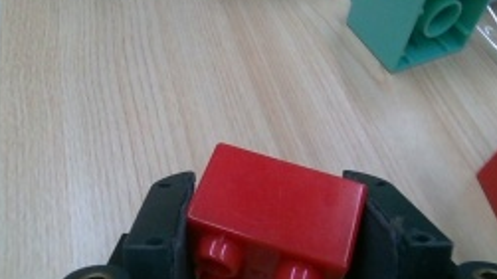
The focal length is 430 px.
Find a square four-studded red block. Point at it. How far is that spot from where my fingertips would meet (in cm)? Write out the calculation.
Where the fingertips would meet: pixel (267, 201), depth ≈ 11.2 cm
Square four-studded red block: pixel (276, 210), depth ≈ 7.0 cm
Forward = object depth - fingertip depth = 7.0 - 11.2 = -4.2 cm
Right of the fingertips ≈ -0.2 cm
Down from the fingertips ≈ -0.1 cm
Total distance = √(forward² + right² + down²) = √((-4.2)² + (-0.2)² + (-0.1)²) = 4.2 cm
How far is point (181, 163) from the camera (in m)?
0.124
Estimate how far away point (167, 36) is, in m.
0.153
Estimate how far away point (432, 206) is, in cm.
11.7
